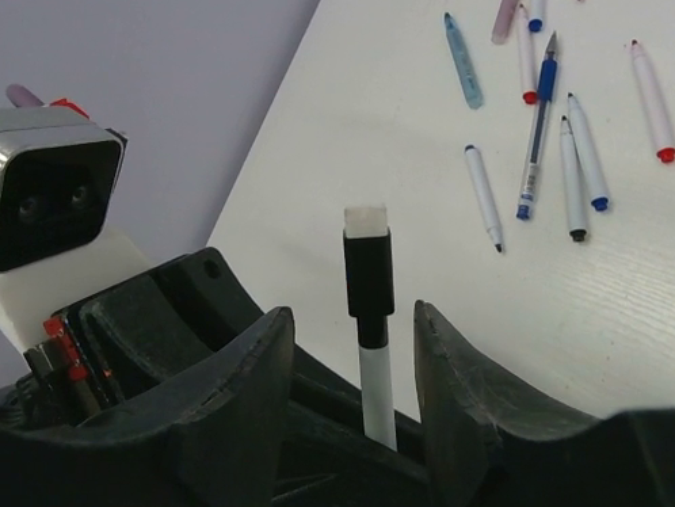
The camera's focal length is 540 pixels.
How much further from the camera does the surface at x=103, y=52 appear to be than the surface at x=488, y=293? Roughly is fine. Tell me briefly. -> Approximately 0.18 meters.
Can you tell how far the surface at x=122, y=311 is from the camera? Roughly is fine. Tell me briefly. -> 0.16 meters from the camera.
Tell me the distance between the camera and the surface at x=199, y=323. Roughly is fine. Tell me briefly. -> Looks like 0.18 meters.
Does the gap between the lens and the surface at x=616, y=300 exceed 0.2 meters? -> Yes.
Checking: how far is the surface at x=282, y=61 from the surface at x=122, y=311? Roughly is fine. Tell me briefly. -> Best guess: 0.53 meters.
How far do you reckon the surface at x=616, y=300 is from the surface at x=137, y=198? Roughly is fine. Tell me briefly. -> It's about 0.49 meters.
